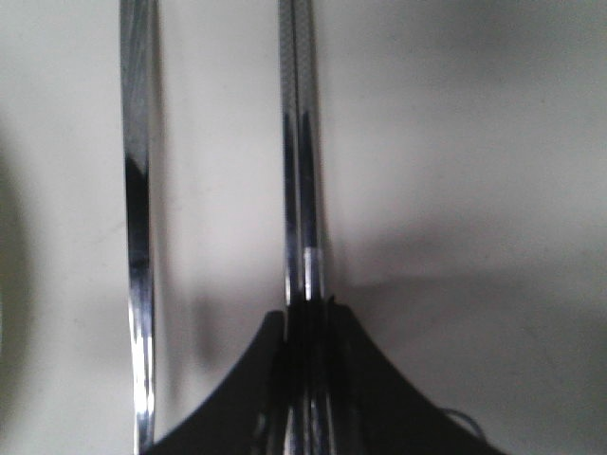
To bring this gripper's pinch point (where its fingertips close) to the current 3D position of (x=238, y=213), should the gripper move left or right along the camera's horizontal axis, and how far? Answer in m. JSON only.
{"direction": "left", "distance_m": 0.020}

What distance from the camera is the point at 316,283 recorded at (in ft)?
0.40

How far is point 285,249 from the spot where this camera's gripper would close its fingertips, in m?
0.03

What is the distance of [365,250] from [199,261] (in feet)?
0.15

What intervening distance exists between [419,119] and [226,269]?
6.6 centimetres

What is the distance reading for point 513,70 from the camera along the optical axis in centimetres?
11.8

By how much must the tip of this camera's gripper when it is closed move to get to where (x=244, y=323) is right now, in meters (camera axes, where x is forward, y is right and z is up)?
(0.014, -0.019, 0.002)

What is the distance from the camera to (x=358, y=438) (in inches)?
2.81

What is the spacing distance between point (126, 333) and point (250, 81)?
8.0 cm

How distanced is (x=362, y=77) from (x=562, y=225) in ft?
0.21

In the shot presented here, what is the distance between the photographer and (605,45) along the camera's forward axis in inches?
4.50

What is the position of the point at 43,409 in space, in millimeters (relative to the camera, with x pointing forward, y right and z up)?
(140, -77, -57)

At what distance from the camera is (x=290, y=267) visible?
4.96 inches

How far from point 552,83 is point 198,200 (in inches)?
3.78

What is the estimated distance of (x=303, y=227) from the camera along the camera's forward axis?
125 mm

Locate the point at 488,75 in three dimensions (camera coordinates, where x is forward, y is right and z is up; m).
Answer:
(0.119, 0.047, 0.036)

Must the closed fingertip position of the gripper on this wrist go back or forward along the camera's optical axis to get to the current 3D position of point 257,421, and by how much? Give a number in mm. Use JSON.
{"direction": "back", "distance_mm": 47}

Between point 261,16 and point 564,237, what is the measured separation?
3.81 inches

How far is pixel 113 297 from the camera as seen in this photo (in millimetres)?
136

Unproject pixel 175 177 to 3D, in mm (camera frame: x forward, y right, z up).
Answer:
(131, -35, 11)

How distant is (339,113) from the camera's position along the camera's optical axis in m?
0.12

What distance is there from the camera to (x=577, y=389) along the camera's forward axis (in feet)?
0.39
